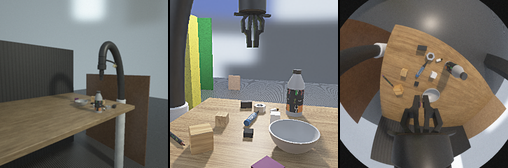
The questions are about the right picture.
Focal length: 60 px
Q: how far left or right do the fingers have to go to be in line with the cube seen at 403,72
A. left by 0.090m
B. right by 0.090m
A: A
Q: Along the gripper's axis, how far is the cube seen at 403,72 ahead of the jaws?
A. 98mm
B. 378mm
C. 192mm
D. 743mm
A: C
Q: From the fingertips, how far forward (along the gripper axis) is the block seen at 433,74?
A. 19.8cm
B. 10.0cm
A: A
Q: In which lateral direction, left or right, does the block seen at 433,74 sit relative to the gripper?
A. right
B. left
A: A
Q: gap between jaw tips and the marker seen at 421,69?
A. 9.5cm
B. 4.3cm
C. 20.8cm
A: C
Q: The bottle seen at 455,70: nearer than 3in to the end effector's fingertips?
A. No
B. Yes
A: A
